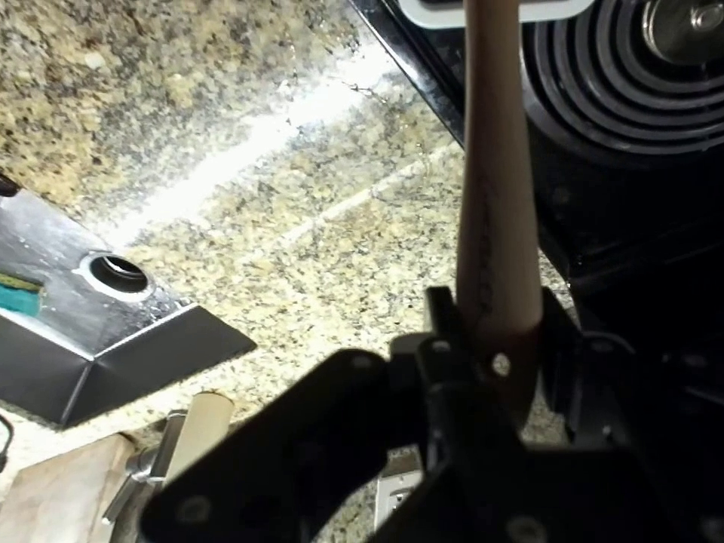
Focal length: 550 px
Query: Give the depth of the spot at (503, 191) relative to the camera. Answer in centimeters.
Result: Approx. 15 cm
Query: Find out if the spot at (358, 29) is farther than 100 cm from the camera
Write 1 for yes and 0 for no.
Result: 0
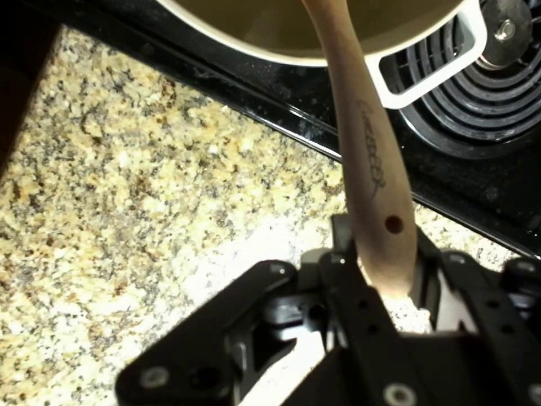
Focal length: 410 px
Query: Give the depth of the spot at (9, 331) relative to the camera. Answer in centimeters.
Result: Approx. 39 cm
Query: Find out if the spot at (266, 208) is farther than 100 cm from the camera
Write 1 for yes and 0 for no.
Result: 0
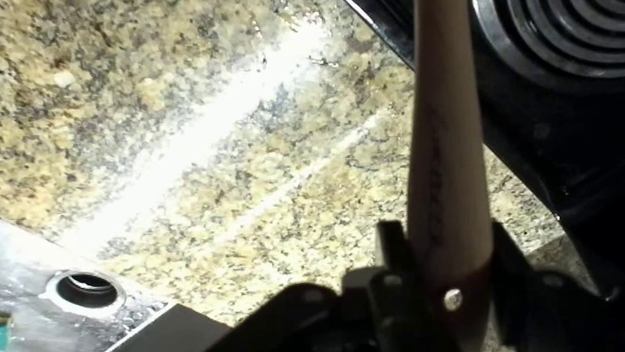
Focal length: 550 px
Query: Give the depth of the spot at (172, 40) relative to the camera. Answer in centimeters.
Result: Approx. 43 cm
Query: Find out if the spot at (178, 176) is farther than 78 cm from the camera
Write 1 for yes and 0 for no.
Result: 0
